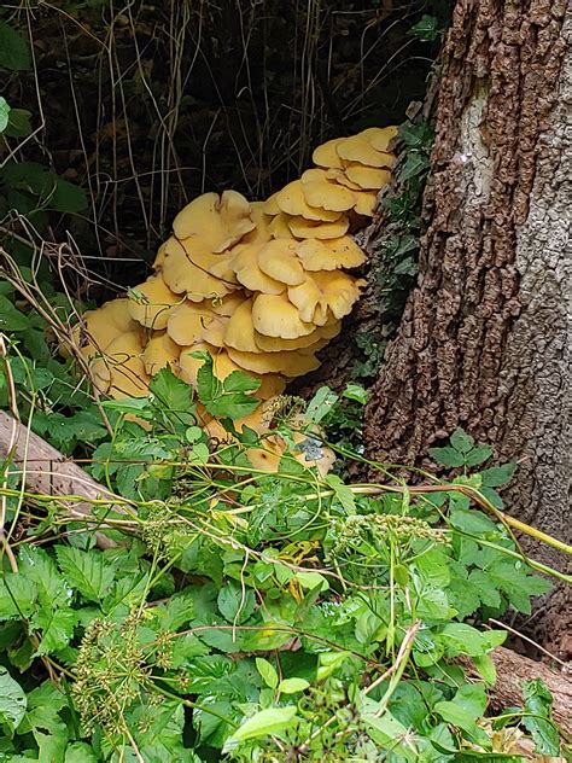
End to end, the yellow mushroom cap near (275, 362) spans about 0.13 m.
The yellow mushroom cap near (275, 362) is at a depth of 1.83 m.
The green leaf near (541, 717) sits 1.30 m from the camera.
